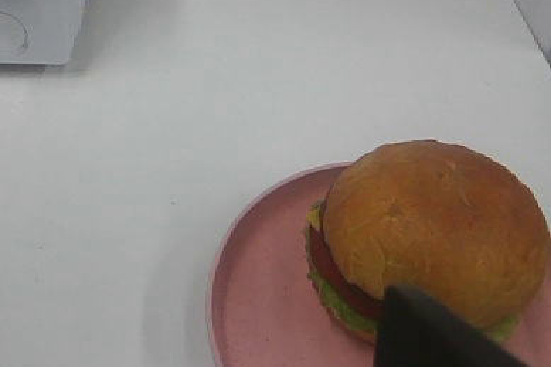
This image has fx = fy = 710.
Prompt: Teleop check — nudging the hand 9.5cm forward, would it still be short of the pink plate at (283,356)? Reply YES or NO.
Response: YES

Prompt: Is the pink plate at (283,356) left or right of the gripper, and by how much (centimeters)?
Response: right 6.2

